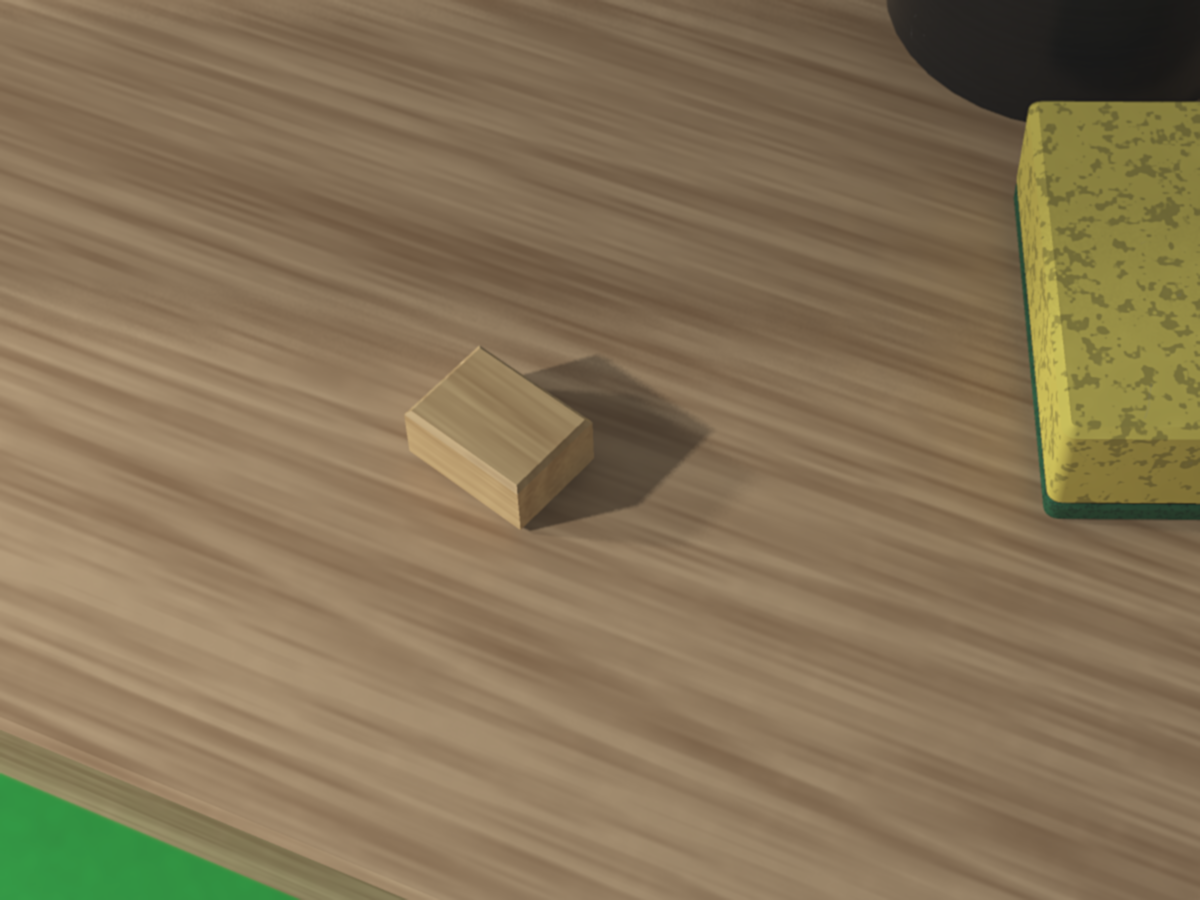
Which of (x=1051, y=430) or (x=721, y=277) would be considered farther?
(x=721, y=277)

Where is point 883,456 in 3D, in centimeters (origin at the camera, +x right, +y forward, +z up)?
(6.8, 58.9, -0.2)

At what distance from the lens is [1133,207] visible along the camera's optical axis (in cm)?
58.5

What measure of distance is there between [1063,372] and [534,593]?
0.13 metres

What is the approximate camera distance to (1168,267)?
1.885ft

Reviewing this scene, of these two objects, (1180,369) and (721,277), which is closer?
(1180,369)

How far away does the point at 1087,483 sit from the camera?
1.851 ft

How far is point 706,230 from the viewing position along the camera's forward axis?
0.63 meters

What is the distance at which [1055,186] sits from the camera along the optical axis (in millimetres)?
590

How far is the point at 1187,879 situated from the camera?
1.722 ft

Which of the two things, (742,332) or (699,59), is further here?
(699,59)

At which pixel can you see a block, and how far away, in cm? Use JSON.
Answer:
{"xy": [500, 436], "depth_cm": 57.3}

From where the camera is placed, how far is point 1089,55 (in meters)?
0.62

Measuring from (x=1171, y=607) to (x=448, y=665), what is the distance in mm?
165

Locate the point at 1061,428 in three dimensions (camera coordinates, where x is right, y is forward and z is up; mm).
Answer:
(103, 552, 5)

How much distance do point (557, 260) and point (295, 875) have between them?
0.565ft

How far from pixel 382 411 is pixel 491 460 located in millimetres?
43

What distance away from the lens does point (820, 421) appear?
0.59 metres
